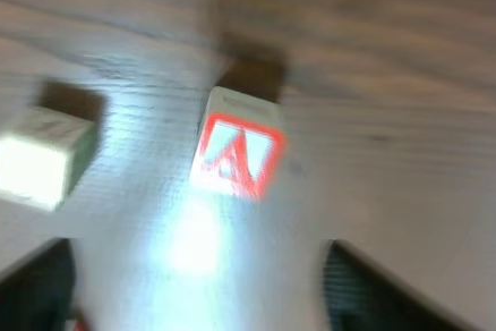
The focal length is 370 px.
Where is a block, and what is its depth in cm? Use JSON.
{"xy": [241, 143], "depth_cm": 13.3}
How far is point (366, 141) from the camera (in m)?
0.161
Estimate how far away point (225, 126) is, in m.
0.131
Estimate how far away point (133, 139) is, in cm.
17.2
